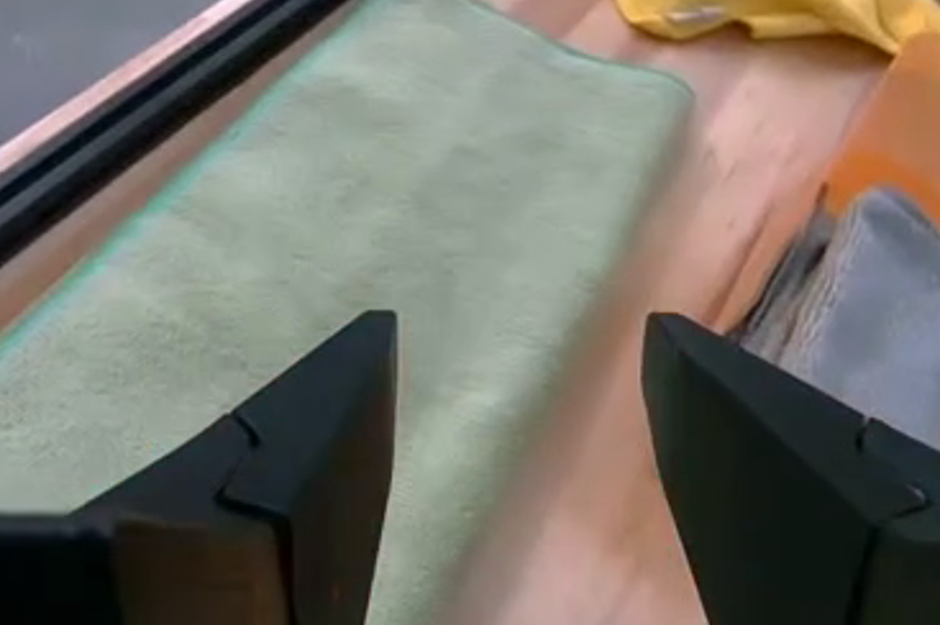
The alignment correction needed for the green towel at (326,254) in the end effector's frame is 6.3 cm to the left and 7.1 cm down.
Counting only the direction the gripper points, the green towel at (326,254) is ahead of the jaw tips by 20.1 cm.
